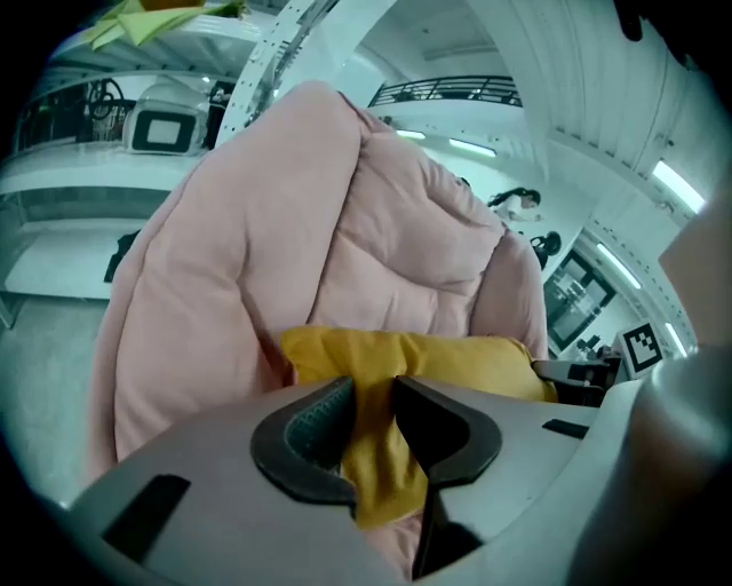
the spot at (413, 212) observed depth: 24.6 centimeters
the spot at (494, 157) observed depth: 249.6 centimeters
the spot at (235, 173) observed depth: 9.7 centimeters
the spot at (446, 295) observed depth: 34.0 centimeters
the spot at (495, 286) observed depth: 34.6 centimeters
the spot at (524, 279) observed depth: 32.0 centimeters
